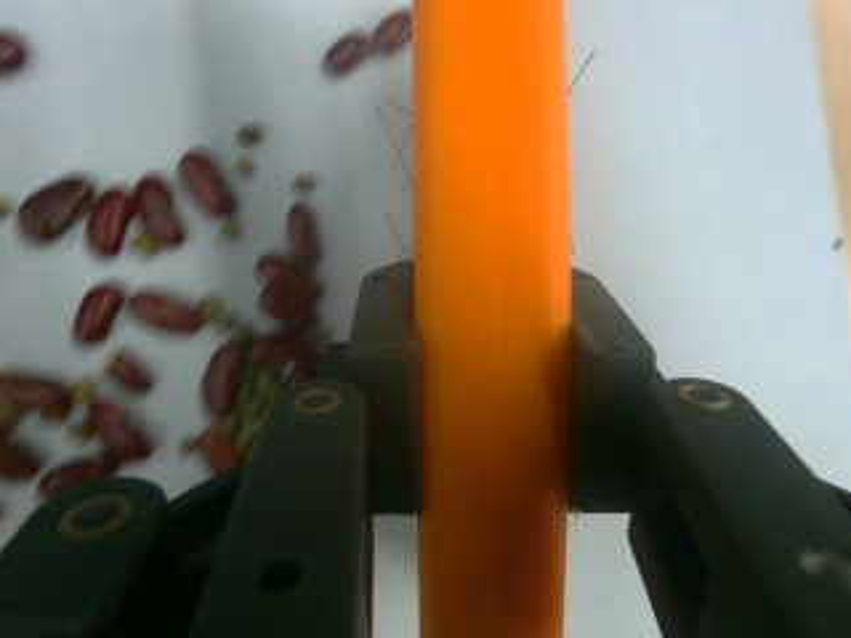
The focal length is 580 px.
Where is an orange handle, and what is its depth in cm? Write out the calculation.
Pixel: (490, 46)
Edges: (416, 318), (570, 318)
Size in pixels = 570 - 416 = 154 px
Physical size ~ 1.8 cm
Depth = focal length * physical size / size in pixels = 580 * 1.8 / 154 = 6.8 cm
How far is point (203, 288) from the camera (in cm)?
13.6
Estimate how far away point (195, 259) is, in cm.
13.6
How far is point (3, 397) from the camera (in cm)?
11.8
